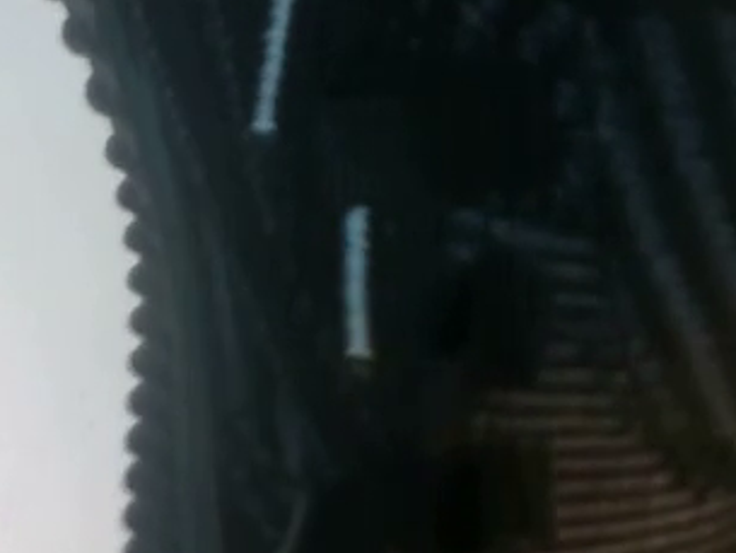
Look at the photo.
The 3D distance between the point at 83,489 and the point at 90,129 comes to 0.12 m.
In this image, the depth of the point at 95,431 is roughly 0.44 m.
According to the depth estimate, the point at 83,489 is 0.43 m from the camera.
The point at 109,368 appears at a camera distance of 0.45 m.
